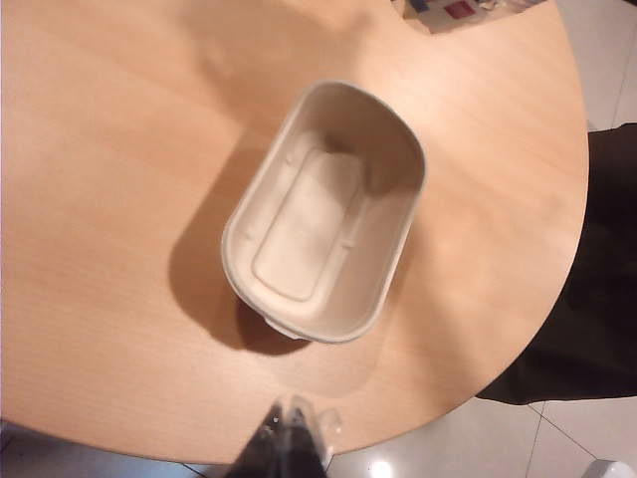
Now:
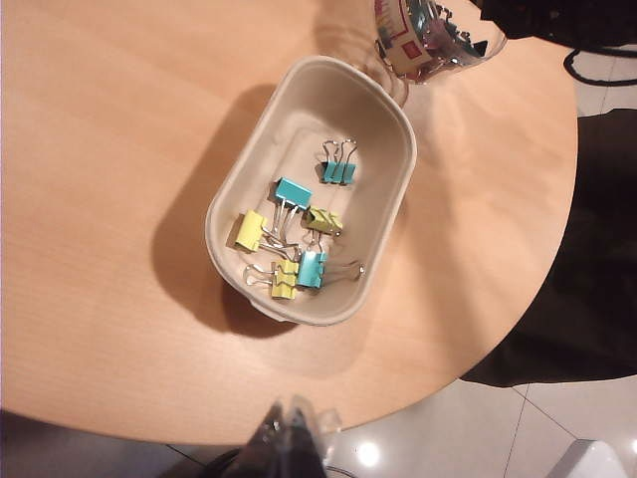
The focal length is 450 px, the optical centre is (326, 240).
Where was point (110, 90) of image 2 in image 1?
[130, 115]
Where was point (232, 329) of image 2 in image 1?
[247, 347]
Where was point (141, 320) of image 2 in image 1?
[159, 338]
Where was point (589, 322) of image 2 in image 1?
[605, 338]
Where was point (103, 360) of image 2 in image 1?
[121, 379]
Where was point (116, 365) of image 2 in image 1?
[135, 384]
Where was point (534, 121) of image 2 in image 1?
[545, 138]
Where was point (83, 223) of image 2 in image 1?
[103, 244]
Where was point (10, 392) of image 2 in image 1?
[32, 411]
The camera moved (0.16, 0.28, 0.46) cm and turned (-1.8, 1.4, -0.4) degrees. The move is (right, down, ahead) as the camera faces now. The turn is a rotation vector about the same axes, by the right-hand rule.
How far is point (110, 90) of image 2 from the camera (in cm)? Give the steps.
Same point in image 1: (130, 115)
Lens distortion: small
With the camera's turn undone = (130, 115) rotated by (1.8, -1.4, 0.4) degrees = (116, 97)
Shift in y = 97 - 90 = 7 px, too small to triangulate
Depth ≈ 29.4 cm
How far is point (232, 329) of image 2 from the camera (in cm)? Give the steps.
Same point in image 1: (247, 347)
Lens distortion: small
With the camera's turn undone = (247, 347) rotated by (1.8, -1.4, 0.4) degrees = (236, 332)
Shift in x = 236 - 232 = 4 px, too small to triangulate
Depth ≈ 29.7 cm
